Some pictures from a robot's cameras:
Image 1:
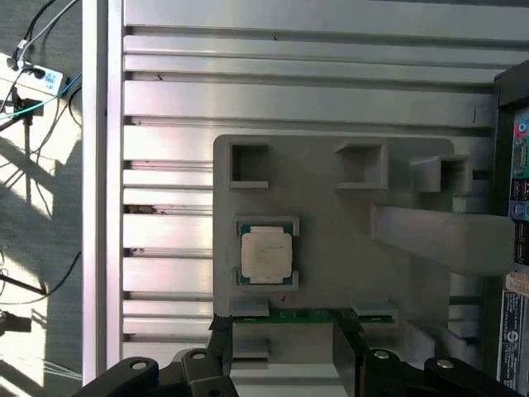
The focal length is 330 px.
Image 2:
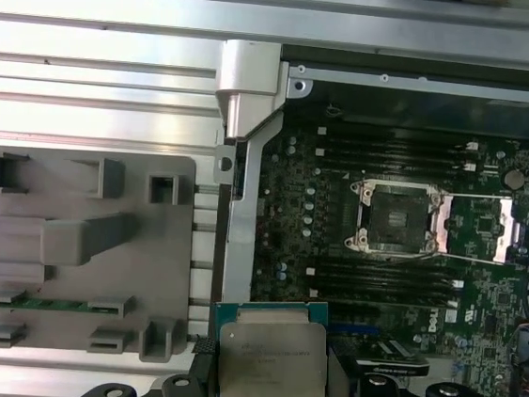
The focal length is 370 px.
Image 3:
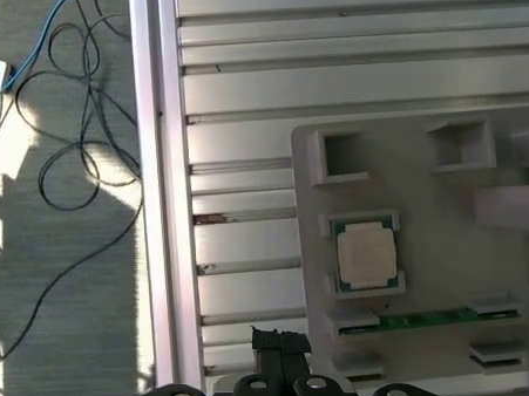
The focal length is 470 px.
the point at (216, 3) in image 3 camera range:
364 mm.
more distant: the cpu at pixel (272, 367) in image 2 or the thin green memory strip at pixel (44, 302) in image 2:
The thin green memory strip.
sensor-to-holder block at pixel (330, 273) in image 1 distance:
295 mm.
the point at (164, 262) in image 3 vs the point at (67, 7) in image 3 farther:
The point at (67, 7) in image 3.
